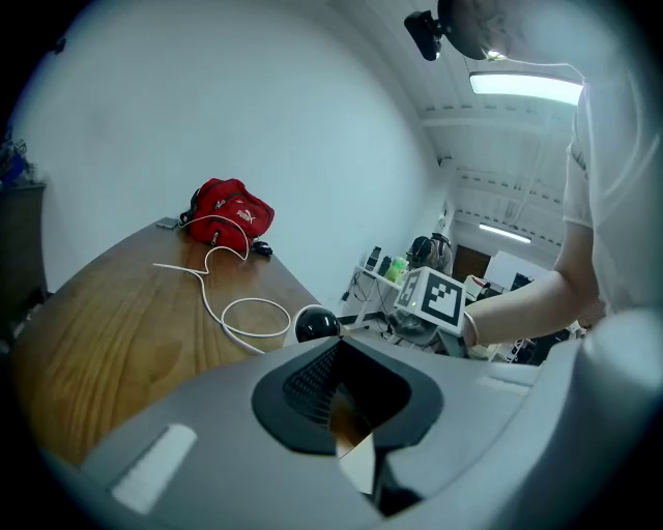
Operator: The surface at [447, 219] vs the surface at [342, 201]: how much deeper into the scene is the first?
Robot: By about 1.25 metres.
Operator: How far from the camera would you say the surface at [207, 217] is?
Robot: Approximately 0.51 metres.
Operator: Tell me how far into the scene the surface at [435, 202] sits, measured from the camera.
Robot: I'd say 2.09 metres.
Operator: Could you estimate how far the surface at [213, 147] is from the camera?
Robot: 0.56 metres or so.
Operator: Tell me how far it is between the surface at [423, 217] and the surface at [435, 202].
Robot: Straight line: 0.33 metres.
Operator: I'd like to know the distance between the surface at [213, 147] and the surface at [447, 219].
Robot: About 3.24 metres, straight-line.
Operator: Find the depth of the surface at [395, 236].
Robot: Somewhere near 1.85 metres.
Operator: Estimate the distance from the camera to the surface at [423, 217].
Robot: Roughly 2.18 metres.
